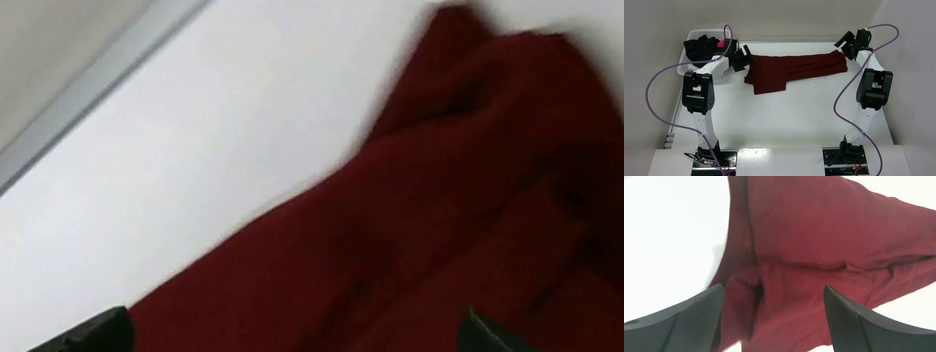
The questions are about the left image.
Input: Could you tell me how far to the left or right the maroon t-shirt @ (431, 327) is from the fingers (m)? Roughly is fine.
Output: Right 0.05 meters
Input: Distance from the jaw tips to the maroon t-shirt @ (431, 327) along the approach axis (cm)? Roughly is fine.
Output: 5 centimeters
